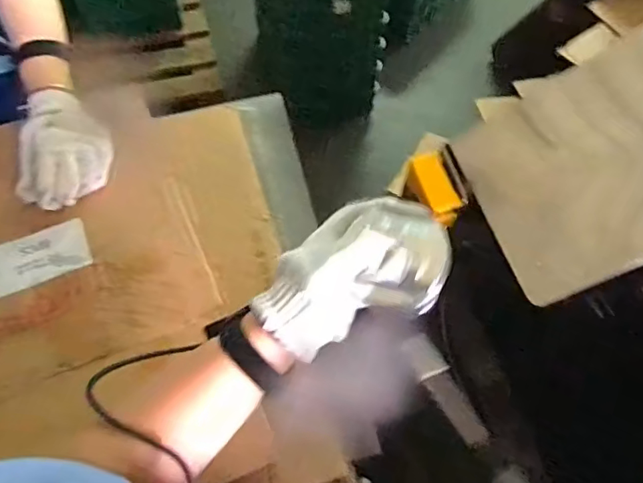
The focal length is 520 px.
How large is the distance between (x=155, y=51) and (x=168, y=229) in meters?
1.24

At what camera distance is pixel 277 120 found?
28.77 inches

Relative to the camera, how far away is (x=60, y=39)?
0.73m

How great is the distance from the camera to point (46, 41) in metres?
0.72

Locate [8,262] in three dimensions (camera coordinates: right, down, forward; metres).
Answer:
(-0.376, 0.025, 0.622)

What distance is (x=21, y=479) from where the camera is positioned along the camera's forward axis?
30.4 cm

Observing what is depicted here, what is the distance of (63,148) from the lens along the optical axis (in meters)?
0.65

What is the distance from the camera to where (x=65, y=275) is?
627 millimetres

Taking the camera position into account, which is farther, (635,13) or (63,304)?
(635,13)

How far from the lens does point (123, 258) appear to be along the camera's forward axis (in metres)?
0.64

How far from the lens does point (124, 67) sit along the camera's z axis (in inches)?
64.95

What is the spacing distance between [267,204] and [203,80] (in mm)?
1247

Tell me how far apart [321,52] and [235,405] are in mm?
1234

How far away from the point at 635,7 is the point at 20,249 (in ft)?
5.54

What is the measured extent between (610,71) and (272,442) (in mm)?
1614

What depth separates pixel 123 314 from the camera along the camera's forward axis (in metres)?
0.60

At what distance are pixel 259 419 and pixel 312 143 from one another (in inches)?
45.38

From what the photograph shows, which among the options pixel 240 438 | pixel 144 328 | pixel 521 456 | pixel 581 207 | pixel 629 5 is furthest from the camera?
pixel 629 5

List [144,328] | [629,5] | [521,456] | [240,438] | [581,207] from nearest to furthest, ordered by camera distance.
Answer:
[240,438], [144,328], [521,456], [581,207], [629,5]

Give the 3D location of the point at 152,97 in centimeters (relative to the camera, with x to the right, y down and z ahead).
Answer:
(-56.2, -47.7, 171.7)

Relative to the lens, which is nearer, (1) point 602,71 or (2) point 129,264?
(2) point 129,264

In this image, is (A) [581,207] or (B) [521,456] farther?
(A) [581,207]

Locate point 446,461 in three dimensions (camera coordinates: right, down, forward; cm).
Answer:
(13.8, 24.4, 57.4)
